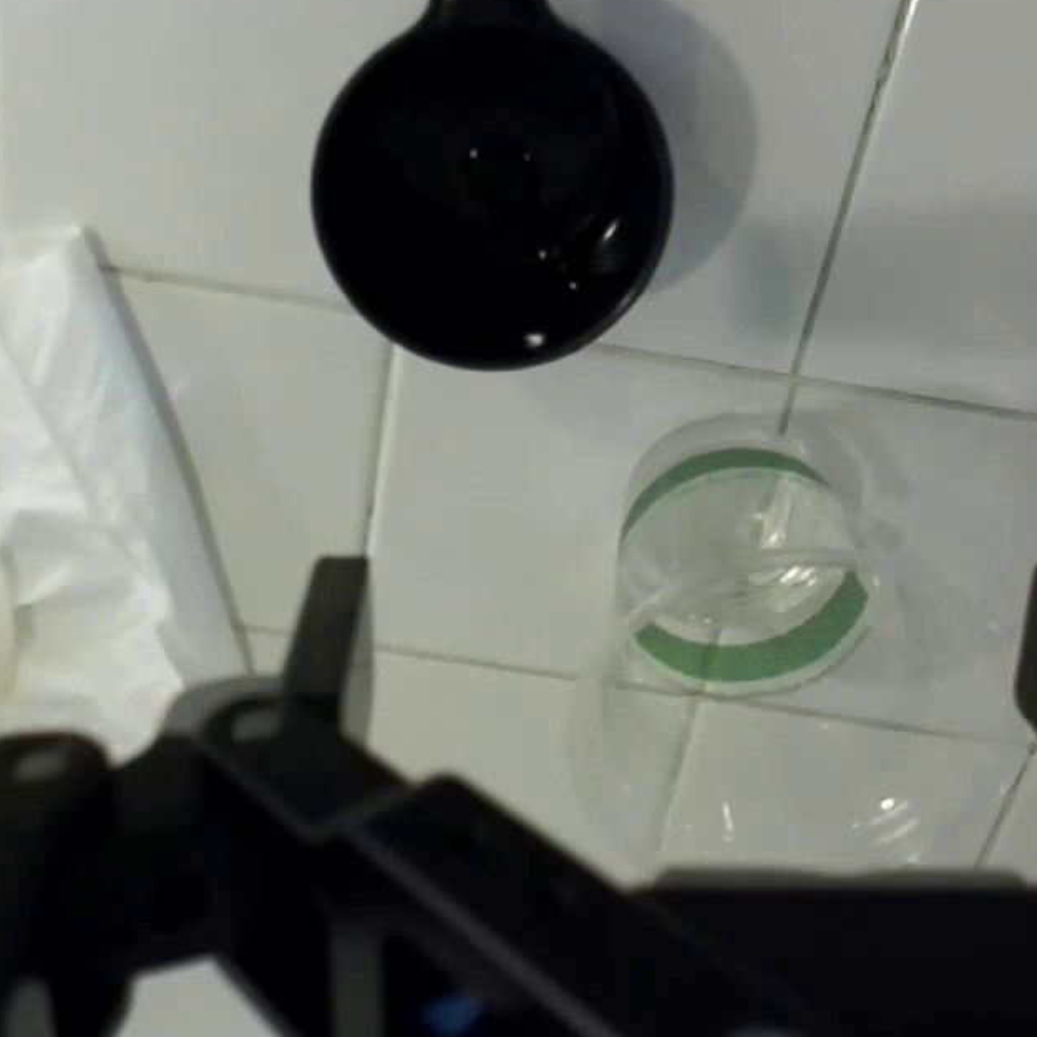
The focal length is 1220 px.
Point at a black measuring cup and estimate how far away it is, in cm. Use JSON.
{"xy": [493, 199], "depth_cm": 31.6}
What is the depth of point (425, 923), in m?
0.086
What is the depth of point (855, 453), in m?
0.352
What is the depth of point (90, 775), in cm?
10.6
